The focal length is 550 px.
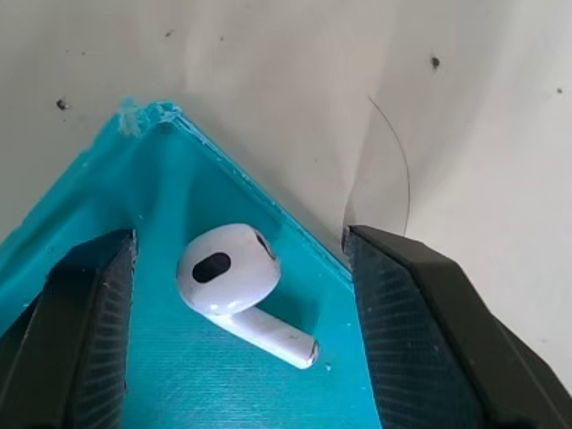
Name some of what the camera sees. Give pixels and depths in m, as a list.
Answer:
- earbud (230, 277): 0.092 m
- blue tray (196, 426): 0.116 m

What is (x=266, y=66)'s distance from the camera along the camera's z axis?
0.330ft

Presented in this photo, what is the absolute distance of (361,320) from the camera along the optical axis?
108 millimetres

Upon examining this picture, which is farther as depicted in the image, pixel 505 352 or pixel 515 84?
pixel 515 84

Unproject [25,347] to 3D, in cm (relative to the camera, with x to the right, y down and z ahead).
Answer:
(-3.1, 1.6, 6.3)

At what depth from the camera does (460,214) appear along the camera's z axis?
115mm

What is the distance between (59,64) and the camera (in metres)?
0.092

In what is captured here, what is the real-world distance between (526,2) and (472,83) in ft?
0.057

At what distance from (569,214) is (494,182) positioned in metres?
0.018

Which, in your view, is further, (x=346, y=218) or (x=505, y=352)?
(x=346, y=218)

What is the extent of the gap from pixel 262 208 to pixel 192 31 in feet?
0.113

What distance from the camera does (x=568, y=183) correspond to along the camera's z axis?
118mm

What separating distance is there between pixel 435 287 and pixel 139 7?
6.6cm

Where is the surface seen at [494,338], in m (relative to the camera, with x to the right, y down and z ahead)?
(0.024, 0.015, 0.069)

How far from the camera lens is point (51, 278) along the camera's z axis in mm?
73

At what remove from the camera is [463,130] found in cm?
11.1

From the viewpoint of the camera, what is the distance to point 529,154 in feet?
0.378

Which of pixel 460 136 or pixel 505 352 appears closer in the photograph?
pixel 505 352
